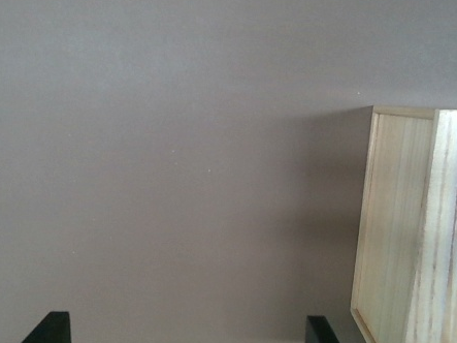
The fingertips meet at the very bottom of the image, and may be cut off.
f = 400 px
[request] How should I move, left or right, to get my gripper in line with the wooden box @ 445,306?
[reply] right
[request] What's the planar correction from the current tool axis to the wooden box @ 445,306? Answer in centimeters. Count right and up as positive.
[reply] 27.1, -9.7
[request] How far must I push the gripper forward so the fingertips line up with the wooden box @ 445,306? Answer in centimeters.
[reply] 27.7
